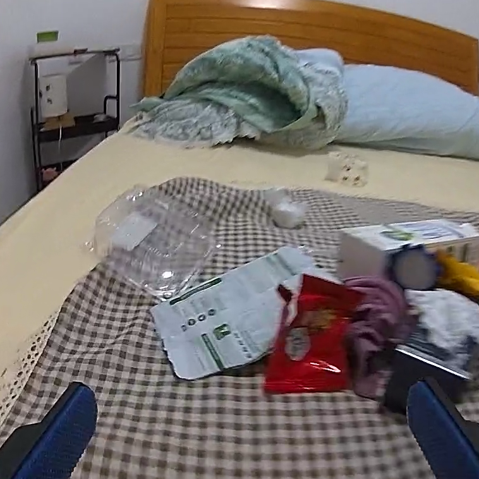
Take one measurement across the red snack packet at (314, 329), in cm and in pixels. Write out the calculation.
Physical size ≈ 9.1 cm
Edge pixels: (305, 391), (323, 280)
Size in the image = sqrt((323 - 305)^2 + (391 - 280)^2) = 112 px
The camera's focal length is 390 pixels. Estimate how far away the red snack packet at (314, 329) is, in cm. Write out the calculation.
Distance = focal length * physical size / size in the image = 390 * 9.1 / 112 = 31.7 cm
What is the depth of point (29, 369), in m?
0.291
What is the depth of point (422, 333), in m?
0.278
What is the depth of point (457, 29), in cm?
159.6
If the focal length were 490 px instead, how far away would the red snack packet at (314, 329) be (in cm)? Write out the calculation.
Distance = focal length * physical size / size in the image = 490 * 9.1 / 112 = 39.8 cm
